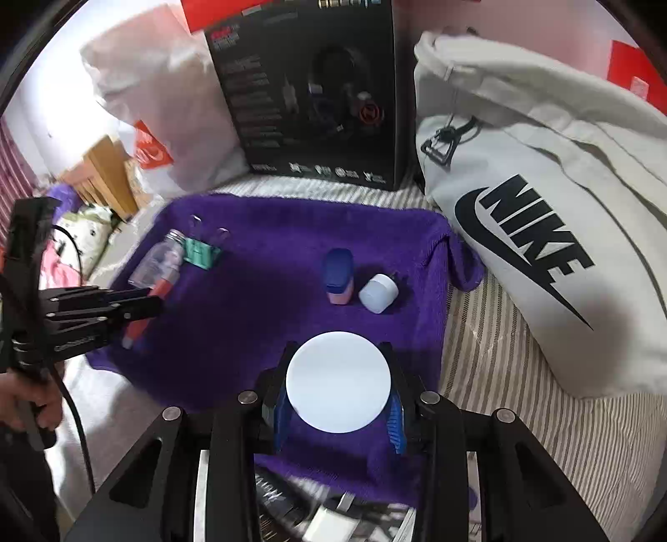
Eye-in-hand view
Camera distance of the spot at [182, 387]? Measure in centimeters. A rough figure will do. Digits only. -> 18
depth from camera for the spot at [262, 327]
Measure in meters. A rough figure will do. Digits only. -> 0.20
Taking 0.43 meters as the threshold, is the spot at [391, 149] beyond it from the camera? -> no
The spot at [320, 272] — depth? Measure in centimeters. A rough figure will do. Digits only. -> 22
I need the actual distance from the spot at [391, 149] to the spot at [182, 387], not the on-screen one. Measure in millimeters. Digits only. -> 299
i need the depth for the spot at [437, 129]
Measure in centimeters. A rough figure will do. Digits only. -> 19
